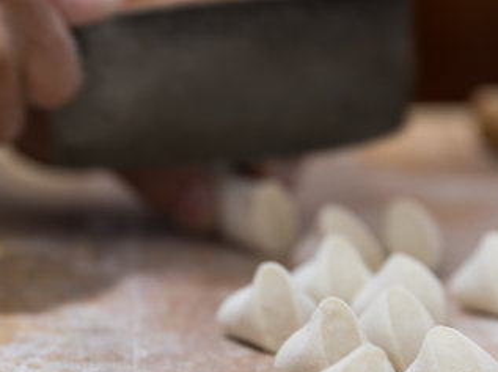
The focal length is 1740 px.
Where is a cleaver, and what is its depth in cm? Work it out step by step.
Pixel: (234, 79)
Edge pixels: (30, 123), (410, 47)
Size in the image = sqrt((410 - 30)^2 + (123 - 47)^2) = 388 px
Actual size: about 18.3 cm
Depth = focal length * actual size / size in the image = 1740 * 18.3 / 388 = 82.1 cm
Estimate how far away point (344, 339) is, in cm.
62.7
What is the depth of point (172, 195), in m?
0.861
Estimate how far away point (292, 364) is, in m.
0.633
